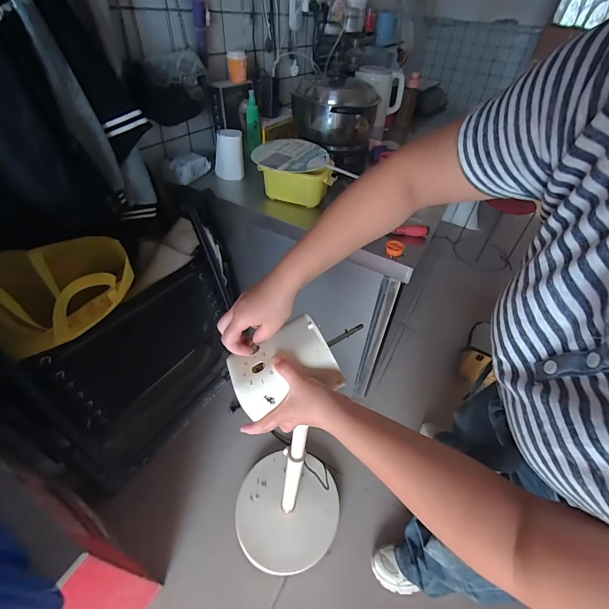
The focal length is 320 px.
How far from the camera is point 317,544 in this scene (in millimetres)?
979

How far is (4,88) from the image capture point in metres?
0.488

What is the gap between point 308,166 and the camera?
816mm

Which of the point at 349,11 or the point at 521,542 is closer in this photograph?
the point at 521,542

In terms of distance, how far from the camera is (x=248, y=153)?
111.3 centimetres

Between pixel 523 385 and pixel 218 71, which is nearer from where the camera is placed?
pixel 523 385

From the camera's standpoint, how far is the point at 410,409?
169.9 centimetres

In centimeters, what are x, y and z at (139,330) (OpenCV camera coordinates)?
(-43.3, 6.4, 86.5)

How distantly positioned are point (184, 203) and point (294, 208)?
293 mm

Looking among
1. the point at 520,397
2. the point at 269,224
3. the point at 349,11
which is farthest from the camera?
the point at 349,11

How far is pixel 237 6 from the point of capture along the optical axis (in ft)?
3.008

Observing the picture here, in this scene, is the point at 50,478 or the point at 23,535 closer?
the point at 23,535

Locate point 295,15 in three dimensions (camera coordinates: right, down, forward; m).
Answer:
(-0.033, -1.067, 1.101)

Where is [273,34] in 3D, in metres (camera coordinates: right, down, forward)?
(-0.110, -0.977, 1.084)

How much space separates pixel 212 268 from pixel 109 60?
52.6cm

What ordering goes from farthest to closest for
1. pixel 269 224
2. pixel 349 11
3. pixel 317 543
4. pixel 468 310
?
pixel 468 310
pixel 349 11
pixel 317 543
pixel 269 224

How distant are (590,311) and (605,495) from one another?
114 millimetres

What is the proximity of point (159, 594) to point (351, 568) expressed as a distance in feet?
1.744

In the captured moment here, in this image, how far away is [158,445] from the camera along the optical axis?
1.205 m

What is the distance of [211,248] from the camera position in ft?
3.125

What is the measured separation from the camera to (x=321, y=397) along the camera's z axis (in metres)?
0.390

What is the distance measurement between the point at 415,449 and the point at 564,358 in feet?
0.558

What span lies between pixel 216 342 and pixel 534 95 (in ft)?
4.234
